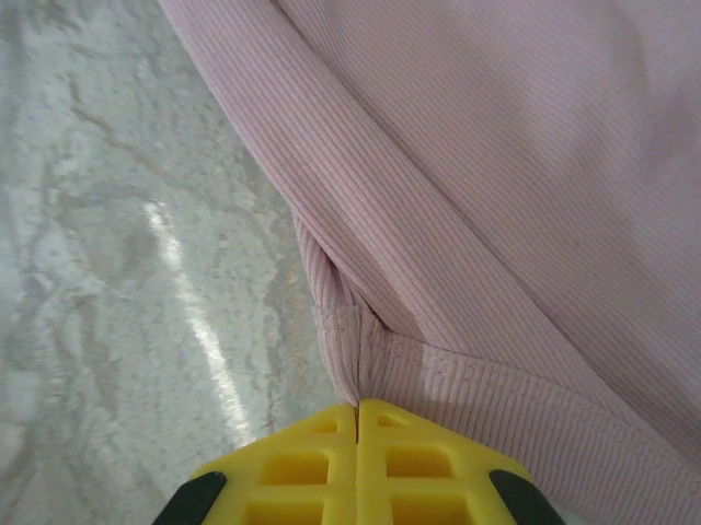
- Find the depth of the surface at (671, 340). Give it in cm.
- Looks like 10.8 cm.
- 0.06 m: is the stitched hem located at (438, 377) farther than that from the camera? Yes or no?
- Yes.
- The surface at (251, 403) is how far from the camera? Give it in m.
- Around 0.122 m.
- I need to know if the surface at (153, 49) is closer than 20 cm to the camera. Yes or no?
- Yes.
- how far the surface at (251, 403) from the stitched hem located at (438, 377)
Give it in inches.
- Close to 2.1 in.
